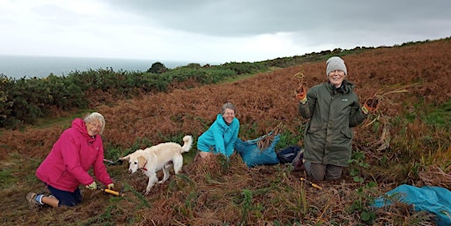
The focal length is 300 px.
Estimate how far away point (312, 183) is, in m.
4.367
